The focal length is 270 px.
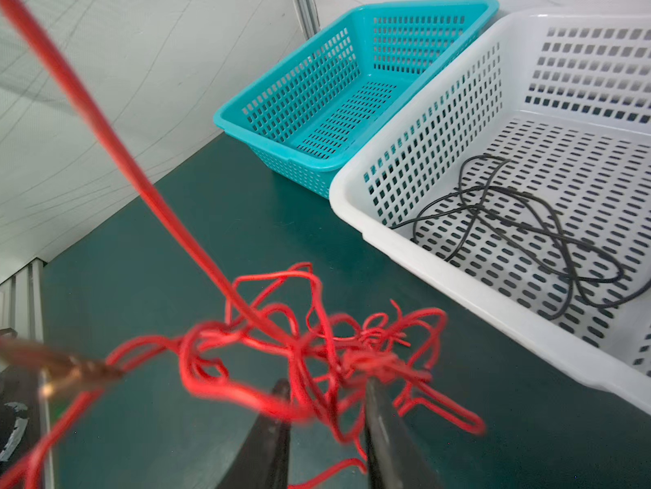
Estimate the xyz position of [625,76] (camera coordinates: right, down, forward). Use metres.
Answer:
(0.316, -0.167, 0.282)

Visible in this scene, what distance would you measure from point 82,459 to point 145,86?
0.533 meters

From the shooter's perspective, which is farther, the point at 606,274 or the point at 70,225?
the point at 70,225

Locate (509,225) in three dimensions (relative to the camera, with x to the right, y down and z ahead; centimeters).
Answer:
(19.1, -1.9, 28.4)

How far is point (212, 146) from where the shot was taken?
574 millimetres

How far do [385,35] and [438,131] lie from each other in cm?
29.6

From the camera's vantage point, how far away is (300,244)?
0.356 metres

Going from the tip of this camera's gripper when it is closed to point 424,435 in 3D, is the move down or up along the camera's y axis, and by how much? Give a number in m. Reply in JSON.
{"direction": "down", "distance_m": 0.089}

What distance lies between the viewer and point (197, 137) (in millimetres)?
604

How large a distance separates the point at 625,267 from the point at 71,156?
0.763 meters

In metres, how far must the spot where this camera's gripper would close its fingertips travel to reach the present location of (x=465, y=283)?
0.110

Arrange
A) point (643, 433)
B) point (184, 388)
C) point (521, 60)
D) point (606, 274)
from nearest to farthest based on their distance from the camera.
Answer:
point (643, 433)
point (606, 274)
point (184, 388)
point (521, 60)

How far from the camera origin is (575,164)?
0.299m

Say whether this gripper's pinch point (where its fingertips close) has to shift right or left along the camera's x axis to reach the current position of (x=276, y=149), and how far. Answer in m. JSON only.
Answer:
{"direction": "left", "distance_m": 0.054}

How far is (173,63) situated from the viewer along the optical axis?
516 mm

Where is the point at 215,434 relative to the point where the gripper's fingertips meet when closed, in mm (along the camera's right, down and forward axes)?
(-101, 116, 162)

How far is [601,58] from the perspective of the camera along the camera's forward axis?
0.287 meters

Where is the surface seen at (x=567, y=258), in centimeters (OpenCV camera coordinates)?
(20.9, 1.2, 23.6)

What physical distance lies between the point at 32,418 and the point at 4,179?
0.356 m

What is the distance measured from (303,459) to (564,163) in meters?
0.387

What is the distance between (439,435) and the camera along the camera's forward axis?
21.1cm

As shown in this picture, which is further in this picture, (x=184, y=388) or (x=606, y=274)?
(x=184, y=388)

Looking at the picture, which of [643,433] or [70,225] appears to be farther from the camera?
[70,225]

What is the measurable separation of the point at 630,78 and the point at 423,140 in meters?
0.222

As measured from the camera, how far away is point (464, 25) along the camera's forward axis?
0.388m

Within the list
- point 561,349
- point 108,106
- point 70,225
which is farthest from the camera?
point 70,225

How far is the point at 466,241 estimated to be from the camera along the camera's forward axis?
28.8 cm
